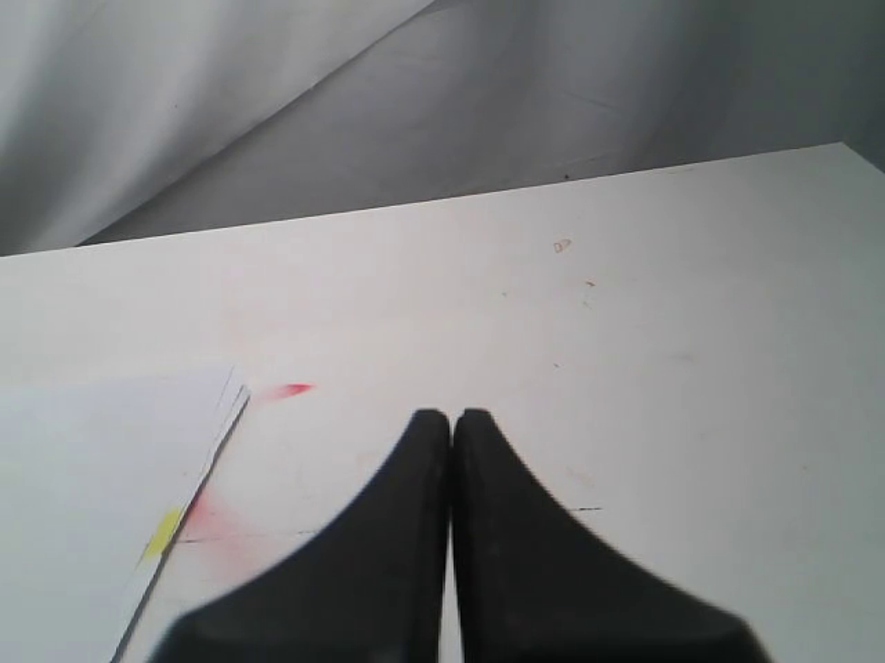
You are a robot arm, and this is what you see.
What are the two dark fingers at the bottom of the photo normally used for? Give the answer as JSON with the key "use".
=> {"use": "gripping and holding objects"}
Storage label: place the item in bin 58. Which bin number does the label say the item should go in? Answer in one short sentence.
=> The item should go in bin 58.
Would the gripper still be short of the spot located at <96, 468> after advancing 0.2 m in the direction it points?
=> yep
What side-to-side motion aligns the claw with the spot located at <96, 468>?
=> Roughly 0.207 m left for the spot located at <96, 468>.
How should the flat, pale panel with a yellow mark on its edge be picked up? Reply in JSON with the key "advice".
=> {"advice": "Grip it by an edge, lift it slowly and keep it level."}
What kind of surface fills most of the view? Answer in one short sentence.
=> It is a flat white tabletop with some marks and stains on it.
